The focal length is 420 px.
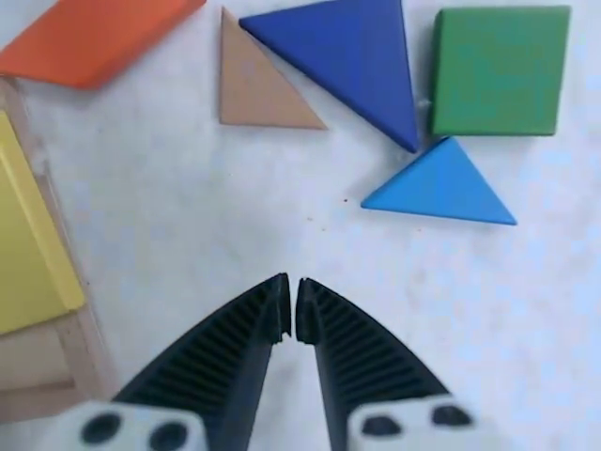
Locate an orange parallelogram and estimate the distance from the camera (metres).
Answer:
(94, 37), 0.128 metres

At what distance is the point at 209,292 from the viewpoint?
15.2 centimetres

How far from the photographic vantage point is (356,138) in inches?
5.41

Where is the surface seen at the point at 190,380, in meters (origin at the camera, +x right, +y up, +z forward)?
(-0.025, -0.032, 0.088)

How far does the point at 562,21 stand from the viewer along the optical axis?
11.8cm

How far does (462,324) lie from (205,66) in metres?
0.122

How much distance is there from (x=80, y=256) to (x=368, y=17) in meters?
0.126

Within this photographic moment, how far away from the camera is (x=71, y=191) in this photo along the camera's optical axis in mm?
148

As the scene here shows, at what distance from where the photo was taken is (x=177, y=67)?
137 millimetres

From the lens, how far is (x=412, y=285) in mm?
146

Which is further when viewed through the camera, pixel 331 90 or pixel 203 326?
pixel 331 90

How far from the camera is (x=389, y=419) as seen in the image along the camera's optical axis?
0.245 ft

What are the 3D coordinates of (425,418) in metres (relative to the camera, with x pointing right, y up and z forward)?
(0.020, -0.034, 0.074)

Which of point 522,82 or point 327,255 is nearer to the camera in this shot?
point 522,82

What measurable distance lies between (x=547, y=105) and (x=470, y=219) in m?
0.039

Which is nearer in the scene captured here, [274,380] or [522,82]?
[522,82]

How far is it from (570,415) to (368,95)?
134 millimetres

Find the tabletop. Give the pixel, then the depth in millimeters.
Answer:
(188, 207), 146 millimeters

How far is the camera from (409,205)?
133 mm
